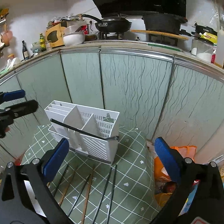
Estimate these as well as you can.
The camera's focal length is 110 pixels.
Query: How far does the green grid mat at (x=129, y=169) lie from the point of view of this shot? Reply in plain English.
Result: From the viewpoint of this photo, the green grid mat at (x=129, y=169) is 33.4 cm away.
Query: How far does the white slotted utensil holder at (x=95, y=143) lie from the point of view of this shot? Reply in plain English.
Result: From the viewpoint of this photo, the white slotted utensil holder at (x=95, y=143) is 26.6 cm away.
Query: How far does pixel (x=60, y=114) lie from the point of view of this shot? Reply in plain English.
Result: From the viewpoint of this photo, pixel (x=60, y=114) is 28.2 cm away.
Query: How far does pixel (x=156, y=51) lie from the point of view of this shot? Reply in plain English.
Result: From the viewpoint of this photo, pixel (x=156, y=51) is 43.2 cm away.
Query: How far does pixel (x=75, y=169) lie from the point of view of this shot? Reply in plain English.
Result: From the viewpoint of this photo, pixel (x=75, y=169) is 33.0 cm away.
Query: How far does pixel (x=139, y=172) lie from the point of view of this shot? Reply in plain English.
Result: From the viewpoint of this photo, pixel (x=139, y=172) is 32.0 cm away.
